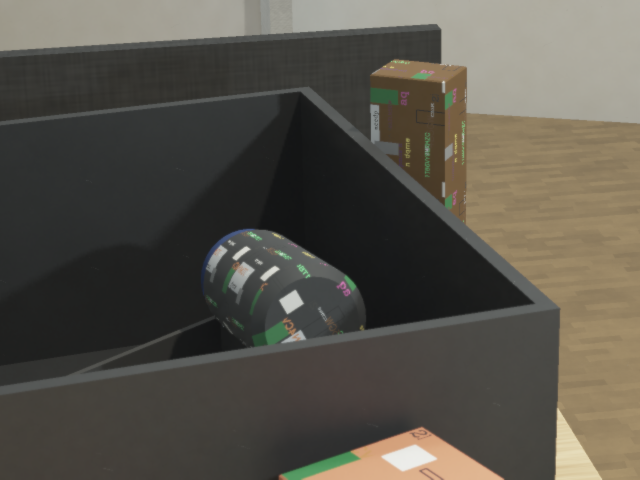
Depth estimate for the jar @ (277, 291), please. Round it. I'd say 92 centimetres.
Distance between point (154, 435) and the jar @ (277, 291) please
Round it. I'd say 17 centimetres.
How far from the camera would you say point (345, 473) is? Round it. Point (345, 473) sits about 76 centimetres away.
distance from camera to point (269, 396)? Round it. It's 78 centimetres away.
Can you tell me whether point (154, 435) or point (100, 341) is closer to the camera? Point (154, 435) is closer.
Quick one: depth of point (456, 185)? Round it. I'd estimate 108 centimetres.
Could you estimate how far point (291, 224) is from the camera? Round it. Its depth is about 119 centimetres.
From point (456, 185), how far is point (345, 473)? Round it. Approximately 35 centimetres.
